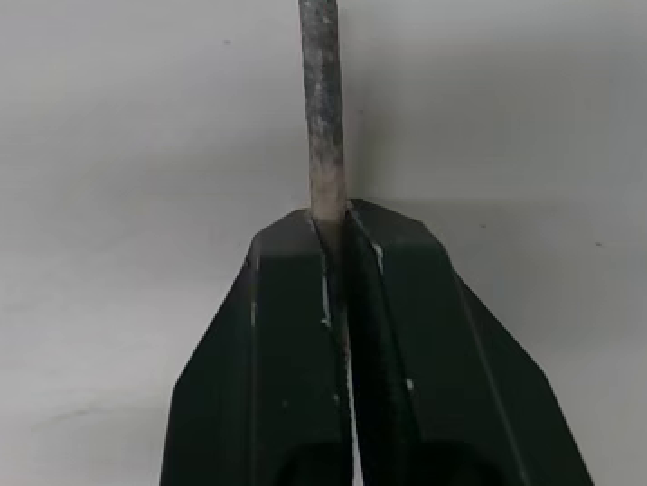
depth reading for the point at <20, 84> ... 9.9 cm
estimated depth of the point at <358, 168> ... 9.8 cm
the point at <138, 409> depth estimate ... 10.9 cm
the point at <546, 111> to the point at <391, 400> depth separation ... 3.0 cm
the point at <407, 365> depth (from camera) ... 6.7 cm
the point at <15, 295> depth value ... 10.5 cm
